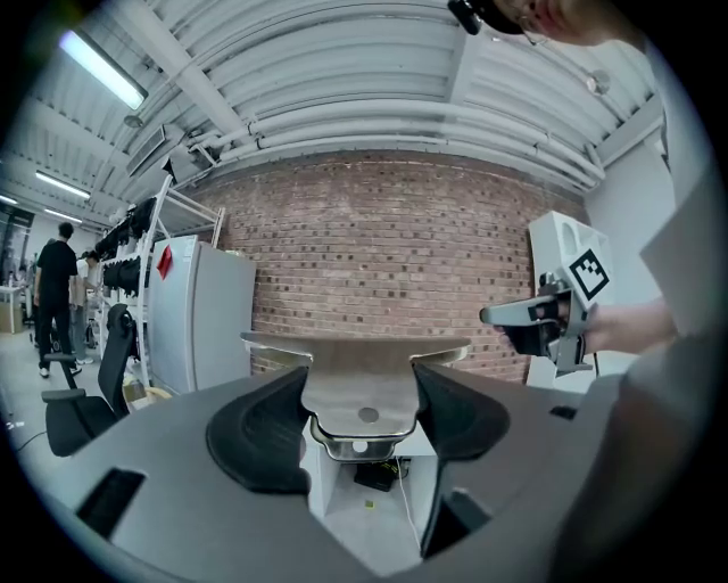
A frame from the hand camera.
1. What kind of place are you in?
An indoor workshop or lab
2. the surface at 387,391 or the surface at 390,212 nearer to camera
The surface at 387,391, by the look of it.
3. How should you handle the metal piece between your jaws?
Grip it firmly and keep it level
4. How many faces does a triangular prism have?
Five
5. What's the range from the camera to the flat metal bracket at pixel 358,382?
Its depth is about 0.07 m.
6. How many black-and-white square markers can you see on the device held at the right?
There is one black-and-white square marker.
